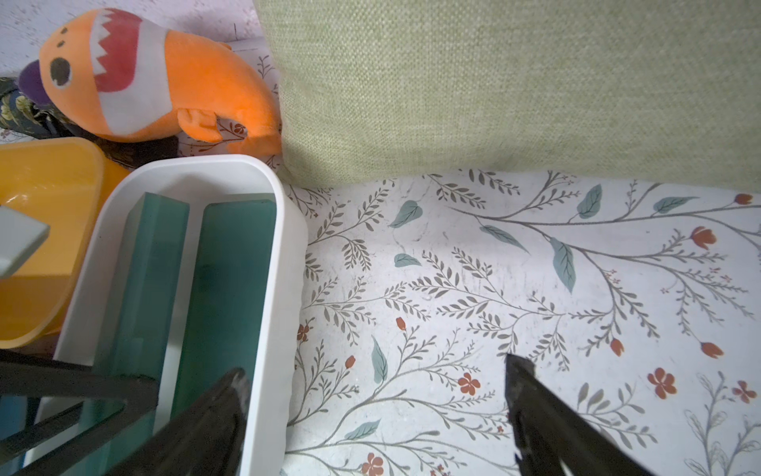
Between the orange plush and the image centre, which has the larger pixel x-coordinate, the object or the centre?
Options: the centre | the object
the centre
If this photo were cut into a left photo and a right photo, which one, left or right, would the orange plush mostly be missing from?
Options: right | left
right
